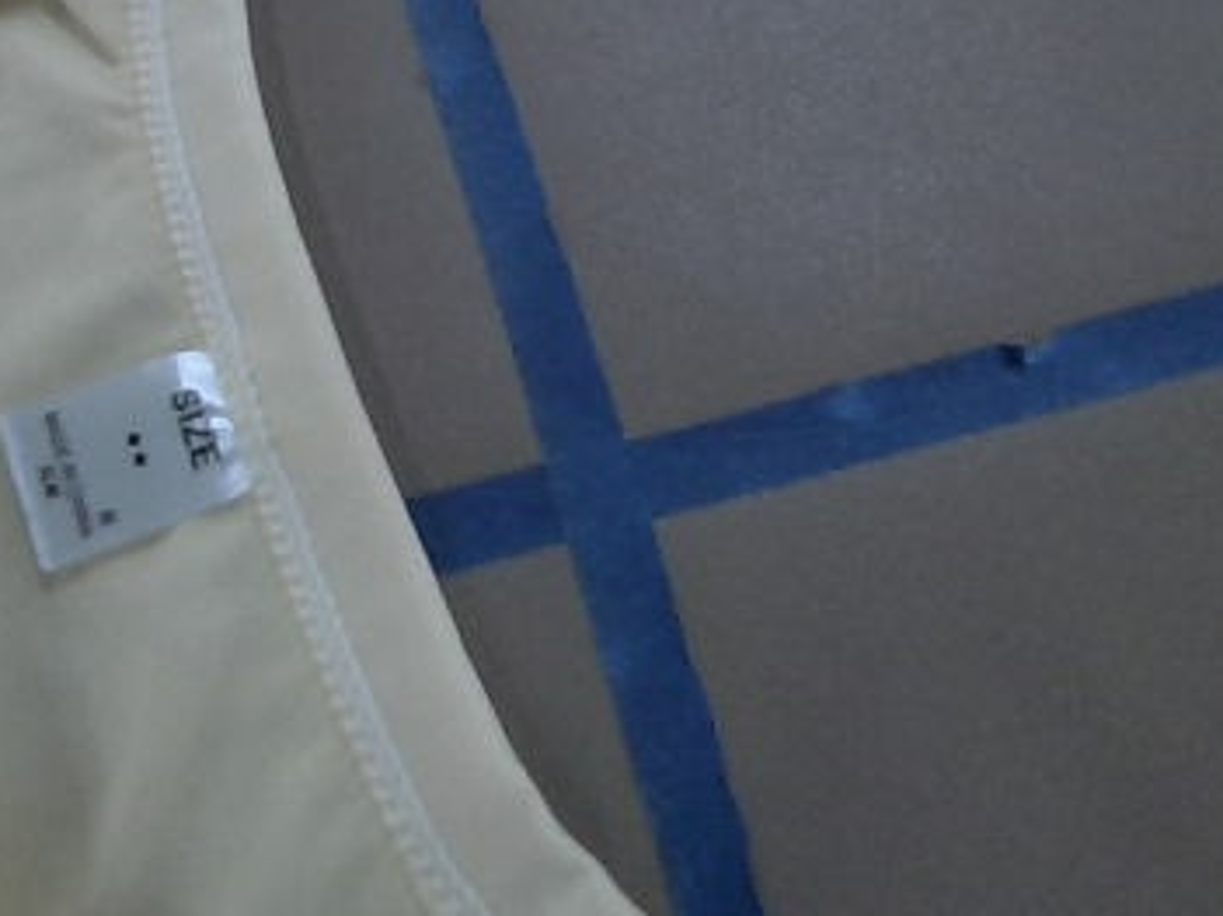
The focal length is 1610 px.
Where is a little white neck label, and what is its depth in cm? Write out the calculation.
Position in the image: (123, 458)
Opposite edges: (19, 496), (233, 421)
Size in pixels = √((233 - 19)² + (496 - 421)²) = 227 px
Real size ≈ 2.6 cm
Depth = focal length · real size / size in pixels = 1610 · 2.6 / 227 = 18.4 cm
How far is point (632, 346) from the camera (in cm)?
19.3
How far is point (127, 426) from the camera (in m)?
0.190
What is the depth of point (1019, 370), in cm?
18.8
